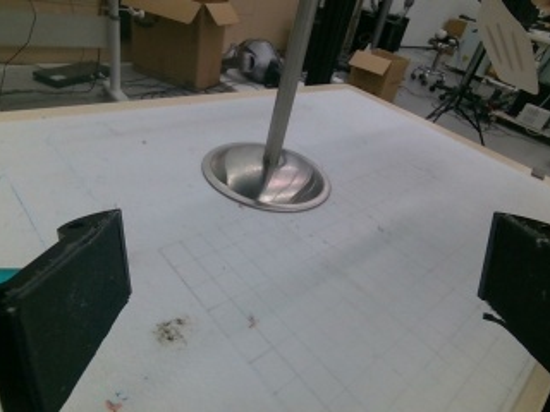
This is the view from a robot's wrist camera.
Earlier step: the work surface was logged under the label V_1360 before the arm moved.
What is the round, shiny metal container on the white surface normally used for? Holding or mixing food
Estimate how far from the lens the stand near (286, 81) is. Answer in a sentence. Seen from the camera, the stand near (286, 81) lies at a depth of 14.5 in.
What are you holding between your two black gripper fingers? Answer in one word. Nothing
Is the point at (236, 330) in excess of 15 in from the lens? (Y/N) N
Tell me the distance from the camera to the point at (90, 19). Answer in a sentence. The point at (90, 19) sits 68.4 in from the camera.
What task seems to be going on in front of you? Possibly stirring or scooping with a utensil
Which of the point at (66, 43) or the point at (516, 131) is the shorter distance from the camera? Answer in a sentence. Looking at the point at (66, 43) and the point at (516, 131), the camera sits closer to the point at (66, 43).
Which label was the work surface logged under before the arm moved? V_1360
